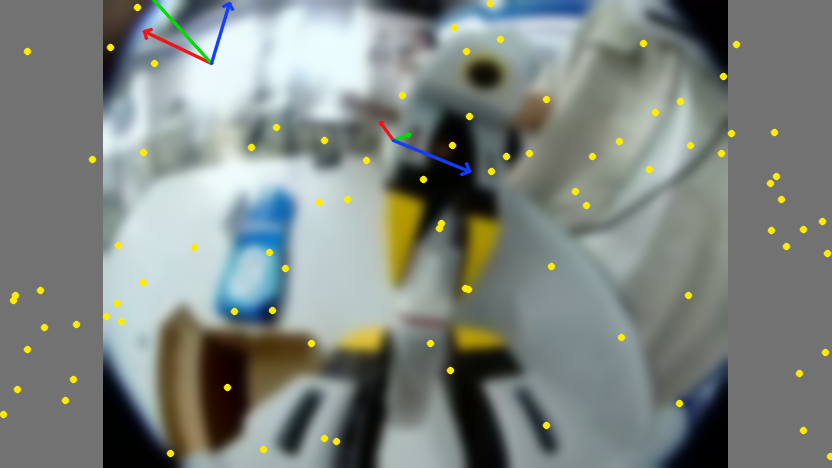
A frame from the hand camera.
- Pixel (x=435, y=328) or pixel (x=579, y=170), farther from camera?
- Pixel (x=579, y=170).
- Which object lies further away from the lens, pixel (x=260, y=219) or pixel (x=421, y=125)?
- Pixel (x=260, y=219).
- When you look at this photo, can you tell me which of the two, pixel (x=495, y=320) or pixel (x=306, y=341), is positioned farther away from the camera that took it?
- Pixel (x=495, y=320).
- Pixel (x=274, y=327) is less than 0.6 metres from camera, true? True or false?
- True.
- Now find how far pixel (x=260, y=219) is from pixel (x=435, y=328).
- About 0.401 metres.
